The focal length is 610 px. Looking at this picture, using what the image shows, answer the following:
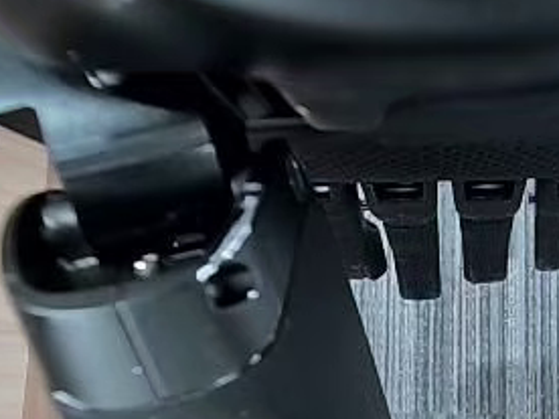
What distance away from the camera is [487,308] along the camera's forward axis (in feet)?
1.858

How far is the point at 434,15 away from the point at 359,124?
1.6 cm

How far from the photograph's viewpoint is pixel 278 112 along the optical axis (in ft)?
0.229

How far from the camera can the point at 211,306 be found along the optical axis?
0.063m

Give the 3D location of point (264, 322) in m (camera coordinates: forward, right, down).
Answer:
(0.066, -0.002, 0.012)

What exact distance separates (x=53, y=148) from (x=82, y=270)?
13 mm

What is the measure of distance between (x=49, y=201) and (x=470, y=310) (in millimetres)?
547

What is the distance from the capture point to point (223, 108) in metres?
0.069

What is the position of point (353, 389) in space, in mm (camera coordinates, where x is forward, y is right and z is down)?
(76, 9, 23)

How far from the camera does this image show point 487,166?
7.7 centimetres

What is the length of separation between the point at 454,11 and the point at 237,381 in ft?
0.135

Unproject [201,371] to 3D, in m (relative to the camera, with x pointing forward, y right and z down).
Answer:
(0.065, -0.008, 0.017)

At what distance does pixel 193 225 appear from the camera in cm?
7.1

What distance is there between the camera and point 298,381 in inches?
2.70

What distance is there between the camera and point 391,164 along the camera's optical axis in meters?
0.079

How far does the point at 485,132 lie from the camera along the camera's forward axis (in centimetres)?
6.2

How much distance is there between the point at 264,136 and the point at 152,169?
0.013 metres
